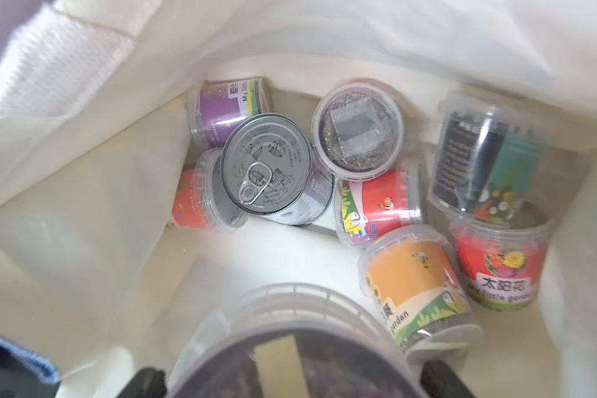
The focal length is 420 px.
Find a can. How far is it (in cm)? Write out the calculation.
Position in the image: (277, 179)
Endpoints: (239, 125), (306, 223)
Apparent span = sqrt((306 - 239)^2 + (223 - 125)^2) = 119 px
Actual span: about 8.9 cm
Depth = focal length * actual span / apparent span = 420 * 8.9 / 119 = 31.4 cm
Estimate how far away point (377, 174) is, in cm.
30.9
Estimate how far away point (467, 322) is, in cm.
25.4
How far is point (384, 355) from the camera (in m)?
0.077
